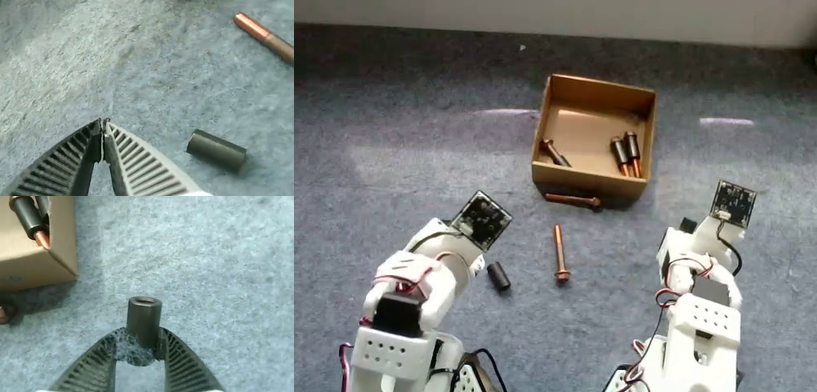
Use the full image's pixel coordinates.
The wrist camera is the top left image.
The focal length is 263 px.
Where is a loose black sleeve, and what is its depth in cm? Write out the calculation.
Position in the image: (216, 150)
Edges: (212, 162), (221, 139)
Apparent size = √((221 - 212)² + (162 - 139)²) = 25 px
True size ≈ 1.6 cm
Distance from the camera = focal length × true size / apparent size = 263 × 1.6 / 25 = 16.8 cm
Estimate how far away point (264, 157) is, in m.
0.17
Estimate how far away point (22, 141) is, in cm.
24.3
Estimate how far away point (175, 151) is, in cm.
19.3
